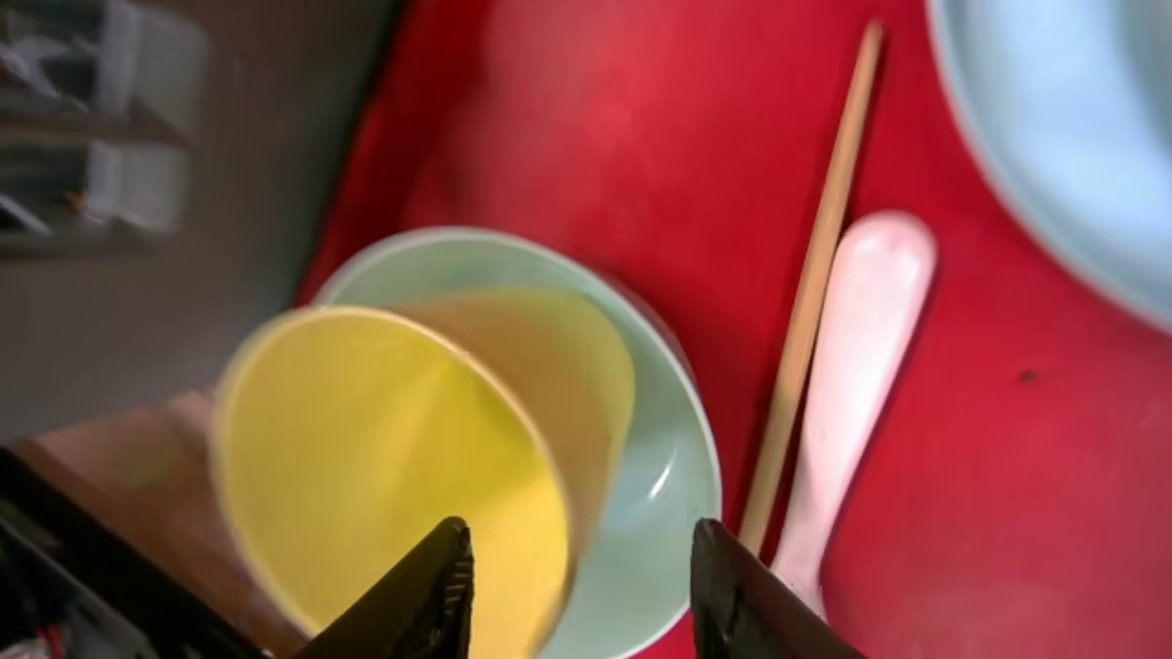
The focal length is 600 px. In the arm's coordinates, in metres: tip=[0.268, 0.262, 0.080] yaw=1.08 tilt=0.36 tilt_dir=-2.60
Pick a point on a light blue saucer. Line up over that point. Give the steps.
Light blue saucer: pixel (663, 456)
Going straight down, the gripper lands at: (585, 534)
Offset right in the image ≈ -0.002 m
Offset up in the image ≈ -0.022 m, after correcting for the viewing angle (in raw pixels, the point is above the landing spot)
Image right, in the arm's axes = (cos(yaw), sin(yaw)) = (cos(1.08), sin(1.08)) = (0.471, 0.882)
Image up, in the arm's axes = (-sin(yaw), cos(yaw)) = (-0.882, 0.471)
Move = offset right * image right + offset up * image up = -0.002 * (0.471, 0.882) + (-0.022) * (-0.882, 0.471) = (0.018, -0.012) m
New position = tip + move = (0.268, 0.262) + (0.018, -0.012) = (0.286, 0.250) m
Distance to move = sqrt(0.018^2 + (-0.012)^2) = 0.022 m
Lined up before the move (within 0.02 m)? 0.022 >= 0.02, so no
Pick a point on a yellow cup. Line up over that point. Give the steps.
Yellow cup: pixel (396, 456)
Going straight down, the gripper lands at: (585, 534)
Offset right in the image ≈ -0.063 m
Offset up in the image ≈ -0.012 m, after correcting for the viewing angle (in raw pixels, the point is above the landing spot)
Image right, in the arm's axes = (cos(yaw), sin(yaw)) = (cos(1.08), sin(1.08)) = (0.471, 0.882)
Image up, in the arm's axes = (-sin(yaw), cos(yaw)) = (-0.882, 0.471)
Move = offset right * image right + offset up * image up = -0.063 * (0.471, 0.882) + (-0.012) * (-0.882, 0.471) = (-0.019, -0.061) m
New position = tip + move = (0.268, 0.262) + (-0.019, -0.061) = (0.249, 0.201) m
Distance to move = sqrt((-0.019)^2 + (-0.061)^2) = 0.064 m
Lined up before the move (within 0.02 m)? 0.064 >= 0.02, so no
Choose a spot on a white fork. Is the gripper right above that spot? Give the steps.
White fork: pixel (852, 348)
Going straight down, the gripper lands at: (585, 534)
Offset right in the image ≈ 0.046 m
Offset up in the image ≈ 0.016 m
Image right, in the arm's axes = (cos(yaw), sin(yaw)) = (cos(1.08), sin(1.08)) = (0.471, 0.882)
Image up, in the arm's axes = (-sin(yaw), cos(yaw)) = (-0.882, 0.471)
Move = offset right * image right + offset up * image up = 0.046 * (0.471, 0.882) + 0.016 * (-0.882, 0.471) = (0.008, 0.048) m
New position = tip + move = (0.268, 0.262) + (0.008, 0.048) = (0.276, 0.310) m
Distance to move = sqrt(0.008^2 + 0.048^2) = 0.049 m
Lined up (within 0.02 m)? 0.049 >= 0.02, so no
